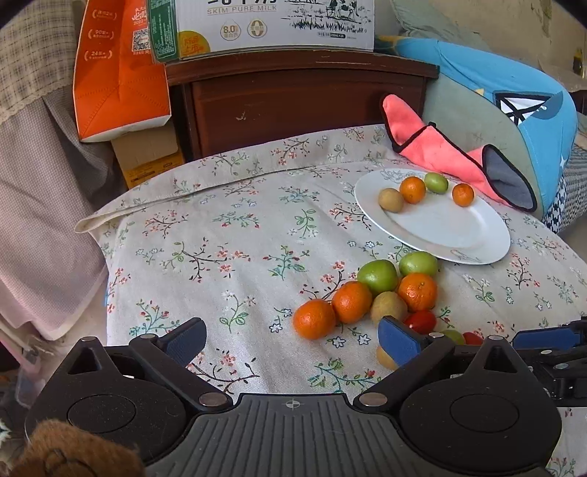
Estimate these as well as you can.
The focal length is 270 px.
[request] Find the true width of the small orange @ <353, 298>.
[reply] Around 3.0 cm
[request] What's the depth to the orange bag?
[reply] Around 32.0 cm
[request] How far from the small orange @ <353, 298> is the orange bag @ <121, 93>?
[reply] Around 45.1 cm
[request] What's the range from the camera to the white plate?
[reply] Around 26.9 cm
